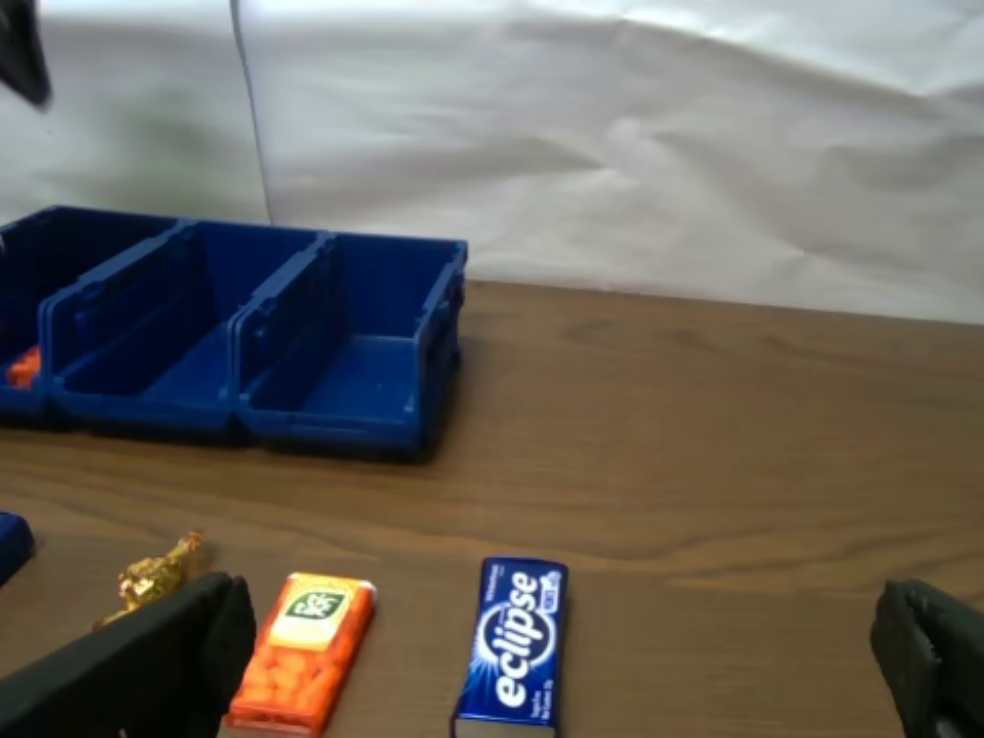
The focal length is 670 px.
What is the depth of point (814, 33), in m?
0.49
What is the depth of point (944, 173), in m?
0.55
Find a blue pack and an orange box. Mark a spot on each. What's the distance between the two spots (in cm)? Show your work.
Blue pack: pixel (507, 698), depth ~ 24.3 cm
Orange box: pixel (308, 644), depth ~ 25.8 cm
Gap in the image plane ~ 7.9 cm
Depth gap = 25.8 - 24.3 = 1.5 cm
Straight-line distance = sqrt(gap in the image plane**2 + depth gap**2) = sqrt(7.9**2 + 1.5**2) = 8.0 cm
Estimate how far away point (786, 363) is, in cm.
52.7
